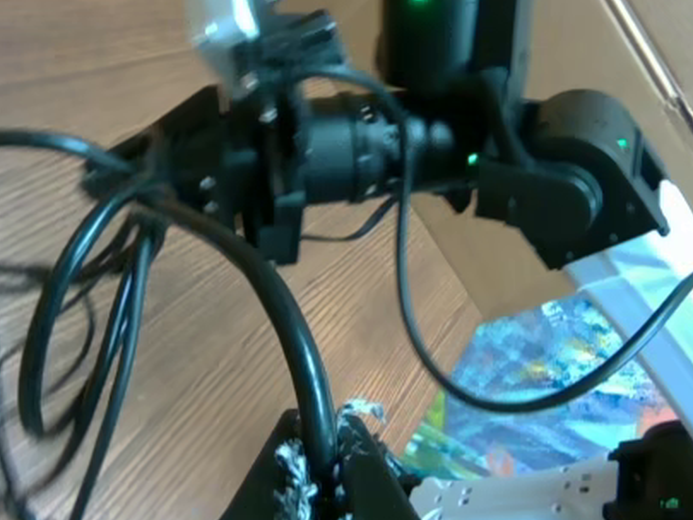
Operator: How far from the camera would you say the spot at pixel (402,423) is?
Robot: 0.805m
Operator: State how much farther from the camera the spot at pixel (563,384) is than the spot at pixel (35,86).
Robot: 0.472m
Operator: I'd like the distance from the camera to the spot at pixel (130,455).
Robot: 0.526m
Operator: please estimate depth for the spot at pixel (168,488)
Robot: 0.540m
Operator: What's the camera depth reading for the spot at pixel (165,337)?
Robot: 0.595m
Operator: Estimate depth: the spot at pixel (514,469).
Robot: 1.222m
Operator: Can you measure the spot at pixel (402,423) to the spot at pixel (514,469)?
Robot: 0.549m
